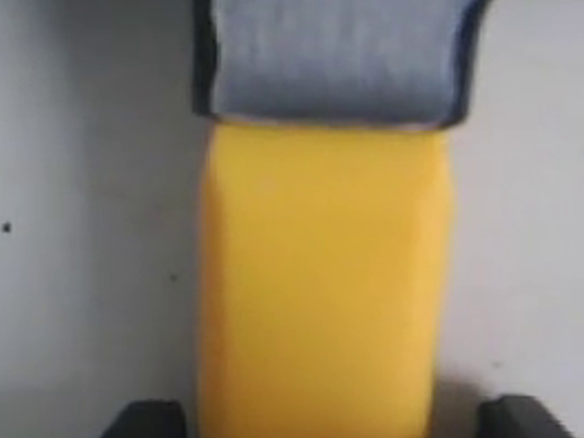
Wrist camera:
From the camera, how far is pixel (443, 361) in centimeters? Roughly is fine.
=> Around 13 cm
In this picture, how far from the camera is pixel (100, 67) in centimeters? Roughly is fine.
=> Around 12 cm
Estimate the distance from the camera to pixel (496, 388). Give it in centimeters. Roughly is fine.
=> Around 13 cm
Estimate how far from the lens pixel (288, 147) is. Give it in centimeters. Roughly is fine.
=> Around 10 cm
I need to know which is nearer the camera, pixel (193, 180) or pixel (408, 253).
=> Pixel (408, 253)
Give me the range from the camera to pixel (509, 432). Give it in centimeters. Roughly is fine.
=> Around 11 cm
